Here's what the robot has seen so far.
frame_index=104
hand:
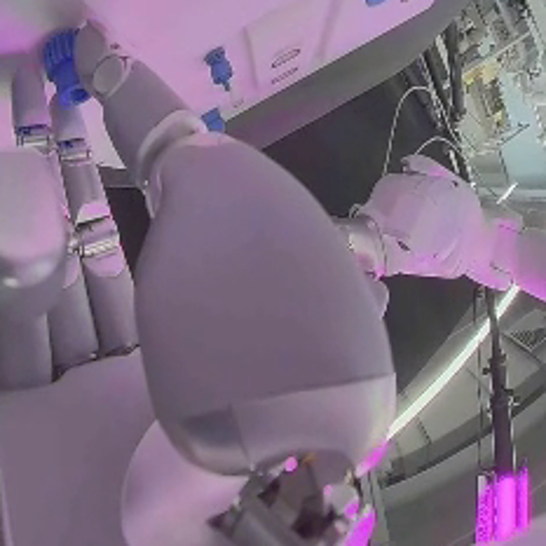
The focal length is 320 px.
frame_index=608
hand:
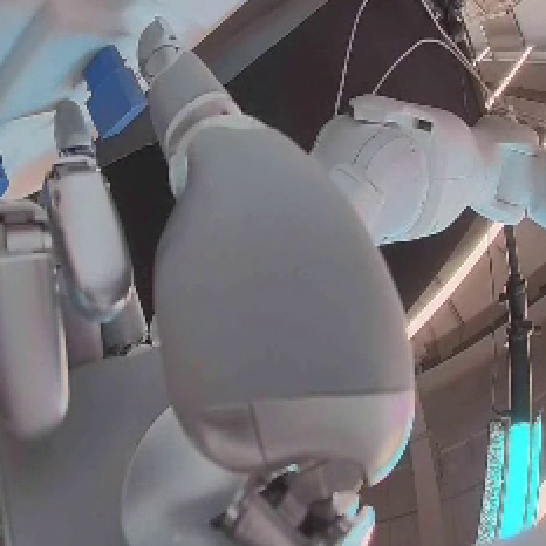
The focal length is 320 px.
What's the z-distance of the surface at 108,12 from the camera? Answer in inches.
3.4 inches
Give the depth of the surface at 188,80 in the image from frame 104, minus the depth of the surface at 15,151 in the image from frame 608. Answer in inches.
1.8 inches
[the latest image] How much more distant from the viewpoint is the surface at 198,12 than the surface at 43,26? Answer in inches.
2.8 inches
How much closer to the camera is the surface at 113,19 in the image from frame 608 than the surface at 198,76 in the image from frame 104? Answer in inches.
3.5 inches
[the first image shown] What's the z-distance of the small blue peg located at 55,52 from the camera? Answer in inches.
3.2 inches
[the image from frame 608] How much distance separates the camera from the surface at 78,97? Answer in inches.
4.7 inches
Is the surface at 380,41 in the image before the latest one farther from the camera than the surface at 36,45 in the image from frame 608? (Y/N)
Y
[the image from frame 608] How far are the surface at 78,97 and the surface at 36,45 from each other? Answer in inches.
2.3 inches
